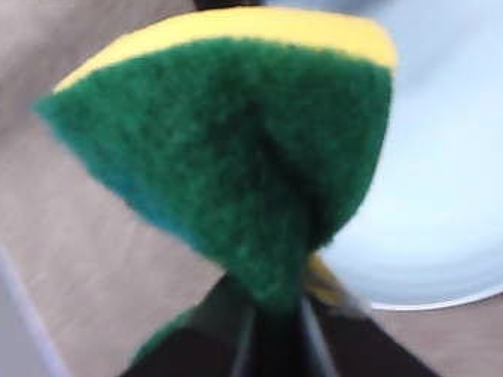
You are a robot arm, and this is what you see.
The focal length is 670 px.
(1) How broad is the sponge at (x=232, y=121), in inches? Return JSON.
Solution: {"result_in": 1.6}
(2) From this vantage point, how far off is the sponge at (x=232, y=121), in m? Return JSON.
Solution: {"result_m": 0.092}
